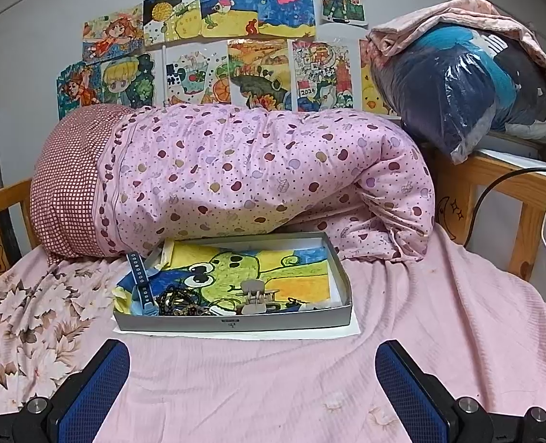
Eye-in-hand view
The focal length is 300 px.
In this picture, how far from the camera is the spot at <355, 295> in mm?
about 447 millimeters
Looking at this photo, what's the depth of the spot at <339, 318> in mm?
about 379 millimeters
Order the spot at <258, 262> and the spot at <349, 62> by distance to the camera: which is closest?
the spot at <258, 262>
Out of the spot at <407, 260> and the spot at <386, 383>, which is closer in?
the spot at <386, 383>
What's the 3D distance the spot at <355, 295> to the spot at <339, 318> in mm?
about 81 millimeters
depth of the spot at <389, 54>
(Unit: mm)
about 581 millimeters
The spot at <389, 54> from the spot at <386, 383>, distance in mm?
about 711 millimeters
